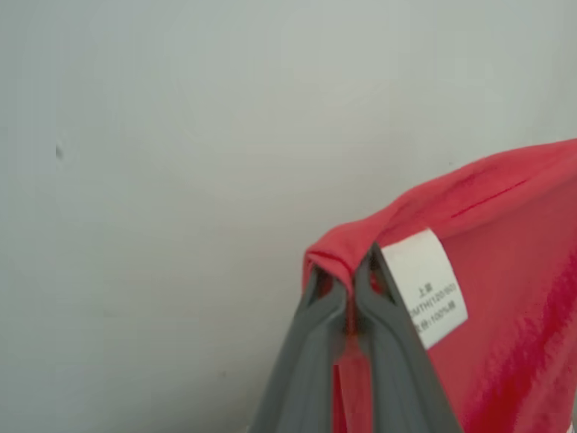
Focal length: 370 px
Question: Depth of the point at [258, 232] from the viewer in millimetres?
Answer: Estimated at 373 millimeters.

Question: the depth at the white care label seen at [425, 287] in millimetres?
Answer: I'd say 111 millimeters.

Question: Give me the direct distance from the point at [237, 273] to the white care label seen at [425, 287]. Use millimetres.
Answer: Roughly 293 millimeters.

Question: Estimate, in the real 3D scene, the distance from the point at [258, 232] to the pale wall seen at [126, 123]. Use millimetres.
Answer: Roughly 157 millimeters in a straight line.

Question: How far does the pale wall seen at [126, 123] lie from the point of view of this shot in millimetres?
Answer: Estimated at 265 millimeters.

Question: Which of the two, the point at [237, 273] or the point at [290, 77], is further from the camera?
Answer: The point at [237, 273] is further away.

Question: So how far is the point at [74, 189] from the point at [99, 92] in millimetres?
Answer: I get 70 millimeters.

